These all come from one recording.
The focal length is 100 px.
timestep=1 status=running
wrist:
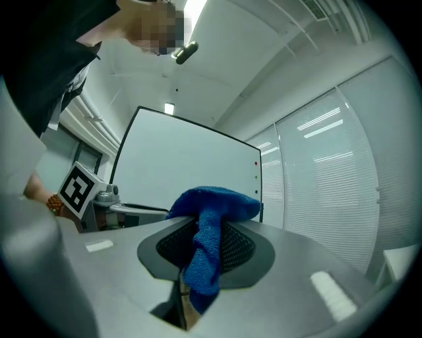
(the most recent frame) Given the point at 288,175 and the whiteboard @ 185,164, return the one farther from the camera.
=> I think the point at 288,175.
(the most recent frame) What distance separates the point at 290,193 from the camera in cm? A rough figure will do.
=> Estimated at 104 centimeters.
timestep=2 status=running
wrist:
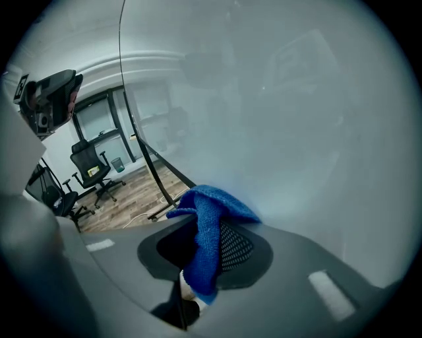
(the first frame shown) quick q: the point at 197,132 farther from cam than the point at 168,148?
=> yes
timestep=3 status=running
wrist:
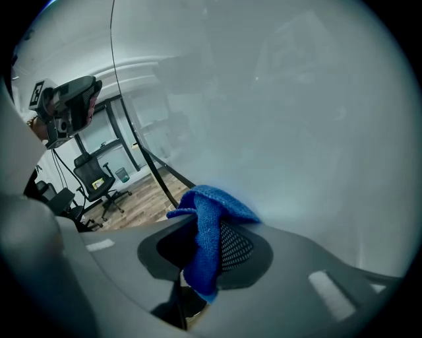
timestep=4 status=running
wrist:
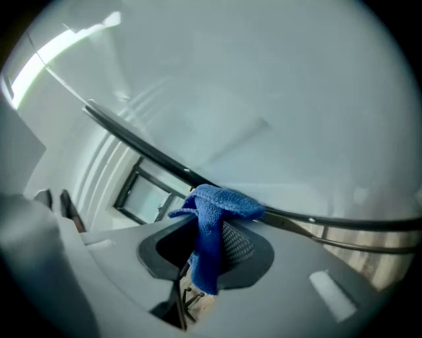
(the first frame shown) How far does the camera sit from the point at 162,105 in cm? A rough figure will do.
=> The point at 162,105 sits about 219 centimeters away.
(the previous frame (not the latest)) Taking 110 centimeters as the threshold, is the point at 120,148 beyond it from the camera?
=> yes
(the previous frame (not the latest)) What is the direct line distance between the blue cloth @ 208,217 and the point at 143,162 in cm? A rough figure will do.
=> Approximately 244 centimeters.
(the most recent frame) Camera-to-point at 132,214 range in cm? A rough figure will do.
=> Looks like 143 centimeters.
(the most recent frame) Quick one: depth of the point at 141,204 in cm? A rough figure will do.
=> Somewhere near 152 centimeters.
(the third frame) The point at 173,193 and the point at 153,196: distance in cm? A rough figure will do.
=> Looks like 33 centimeters.
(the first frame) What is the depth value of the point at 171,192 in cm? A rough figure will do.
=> Approximately 58 centimeters.
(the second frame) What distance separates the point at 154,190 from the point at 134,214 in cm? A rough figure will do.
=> About 39 centimeters apart.
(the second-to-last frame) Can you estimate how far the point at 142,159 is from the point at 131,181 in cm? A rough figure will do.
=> Roughly 53 centimeters in a straight line.
